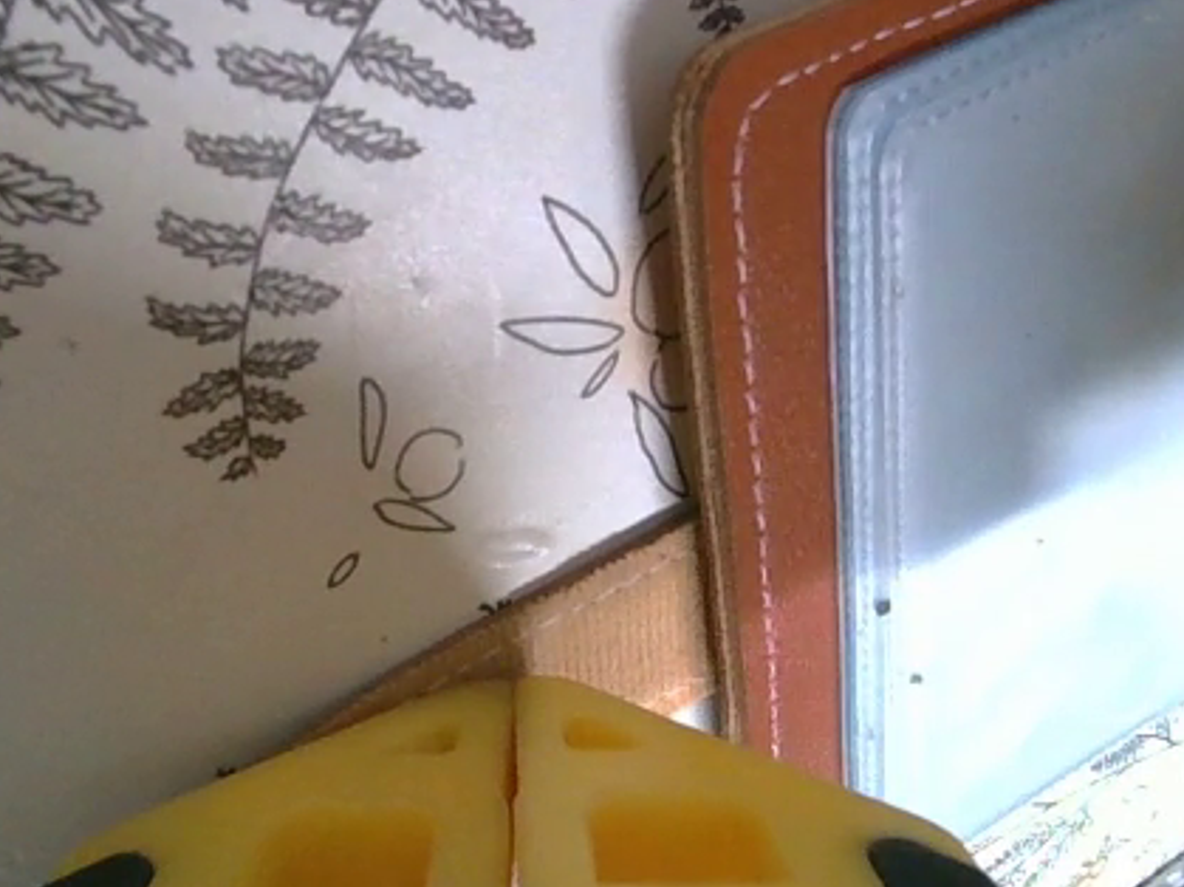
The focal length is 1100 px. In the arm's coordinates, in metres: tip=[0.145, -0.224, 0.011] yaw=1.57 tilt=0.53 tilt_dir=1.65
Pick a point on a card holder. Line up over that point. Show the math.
Card holder: pixel (1078, 187)
Going straight down, the gripper lands at: (501, 718)
Gap right in the picture ≈ 0.050 m
Gap up in the picture ≈ 0.042 m
Picture right, in the arm's axes = (cos(yaw), sin(yaw)) = (cos(1.57), sin(1.57)) = (0.001, 1.000)
Picture up, in the arm's axes = (-sin(yaw), cos(yaw)) = (-1.000, 0.001)
Move = gap right · picture right + gap up · picture up = 0.050 · (0.001, 1.000) + 0.042 · (-1.000, 0.001) = (-0.042, 0.050) m
New position = tip + move = (0.145, -0.224) + (-0.042, 0.050) = (0.103, -0.174) m
Length of the move = √((-0.042)² + 0.050²) = 0.065 m
Lined up before moving (within 0.02 m)? 0.065 ≥ 0.02, so no
